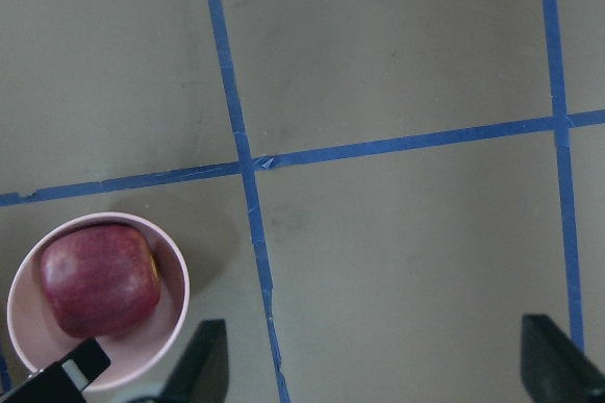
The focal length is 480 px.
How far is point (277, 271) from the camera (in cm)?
38.2
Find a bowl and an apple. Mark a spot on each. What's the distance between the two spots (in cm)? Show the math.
Bowl: pixel (135, 350), depth ≈ 35.8 cm
Apple: pixel (100, 280), depth ≈ 34.3 cm
Gap in the image plane ≈ 5.9 cm
Depth gap = 35.8 - 34.3 = 1.5 cm
Straight-line distance = sqrt(gap in the image plane^2 + depth gap^2) = sqrt(5.9^2 + 1.5^2) = 6.1 cm
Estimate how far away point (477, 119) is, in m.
0.35
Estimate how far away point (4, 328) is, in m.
0.41
